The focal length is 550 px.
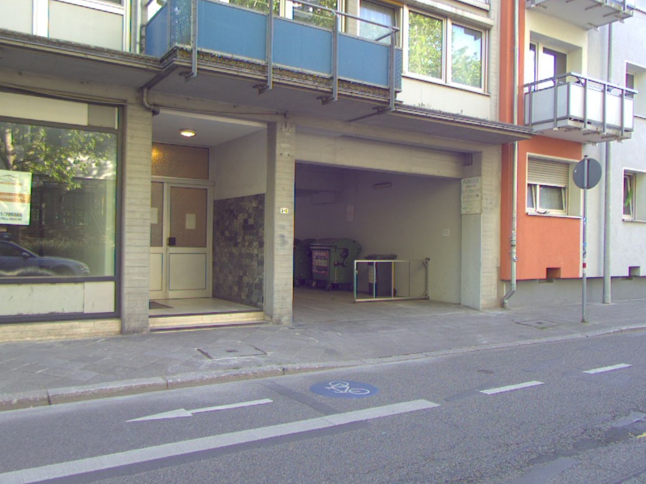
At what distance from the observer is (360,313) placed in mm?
10544

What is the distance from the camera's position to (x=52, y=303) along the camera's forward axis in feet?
24.5

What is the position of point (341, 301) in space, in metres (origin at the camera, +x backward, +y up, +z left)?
(-11.87, -1.23, -0.38)

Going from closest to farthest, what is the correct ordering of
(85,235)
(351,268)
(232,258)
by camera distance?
(85,235) → (232,258) → (351,268)

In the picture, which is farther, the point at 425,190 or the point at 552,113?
the point at 425,190

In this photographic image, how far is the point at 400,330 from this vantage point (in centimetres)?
938

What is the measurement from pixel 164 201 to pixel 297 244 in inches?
248

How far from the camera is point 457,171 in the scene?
12856 mm

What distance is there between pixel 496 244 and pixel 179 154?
7254 millimetres

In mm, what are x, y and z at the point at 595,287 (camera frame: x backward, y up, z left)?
(-15165, -1157, -7092)

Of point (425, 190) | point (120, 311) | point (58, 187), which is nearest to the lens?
point (120, 311)

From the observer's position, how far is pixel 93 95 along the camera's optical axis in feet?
25.3

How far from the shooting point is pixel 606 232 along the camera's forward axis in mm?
15118

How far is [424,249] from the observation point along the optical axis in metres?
14.0

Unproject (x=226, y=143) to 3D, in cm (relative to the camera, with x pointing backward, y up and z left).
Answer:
(-1087, 191, 196)

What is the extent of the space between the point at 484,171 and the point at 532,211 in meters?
1.75

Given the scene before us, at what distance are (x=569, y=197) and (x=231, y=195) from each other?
28.9 feet

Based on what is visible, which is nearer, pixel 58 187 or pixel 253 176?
pixel 253 176

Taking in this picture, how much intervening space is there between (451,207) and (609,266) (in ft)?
16.7

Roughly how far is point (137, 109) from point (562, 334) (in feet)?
26.2

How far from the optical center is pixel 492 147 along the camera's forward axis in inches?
500

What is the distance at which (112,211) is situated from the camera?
7914 mm
